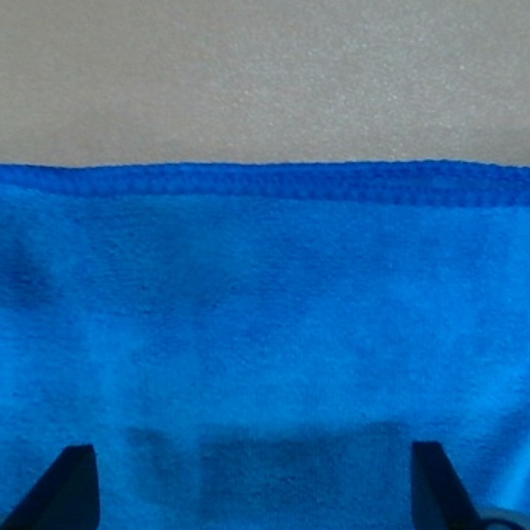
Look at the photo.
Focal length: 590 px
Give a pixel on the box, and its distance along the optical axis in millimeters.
Box not found.
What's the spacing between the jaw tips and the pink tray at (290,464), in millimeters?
No pink tray visible.
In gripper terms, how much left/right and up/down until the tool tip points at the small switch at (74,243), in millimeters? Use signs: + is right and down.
Not in frame.
